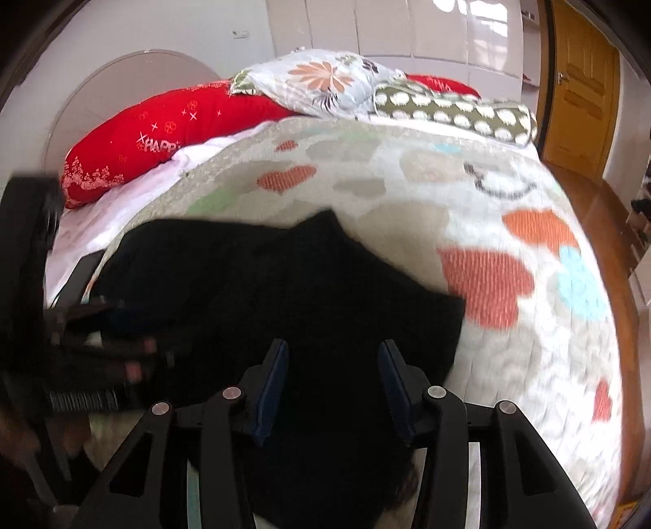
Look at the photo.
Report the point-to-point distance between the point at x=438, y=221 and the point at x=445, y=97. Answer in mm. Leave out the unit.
465
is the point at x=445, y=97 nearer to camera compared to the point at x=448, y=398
Nope
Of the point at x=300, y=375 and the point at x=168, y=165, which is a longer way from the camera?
point at x=168, y=165
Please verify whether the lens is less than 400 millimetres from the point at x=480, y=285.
Yep
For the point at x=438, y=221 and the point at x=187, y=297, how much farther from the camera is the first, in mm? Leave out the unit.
51
